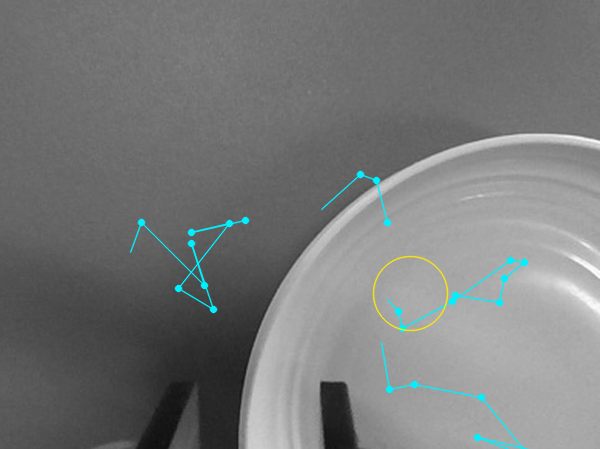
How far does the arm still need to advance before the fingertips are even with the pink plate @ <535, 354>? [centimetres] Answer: 5.4 cm
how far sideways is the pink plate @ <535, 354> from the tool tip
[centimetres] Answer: right: 9.9 cm
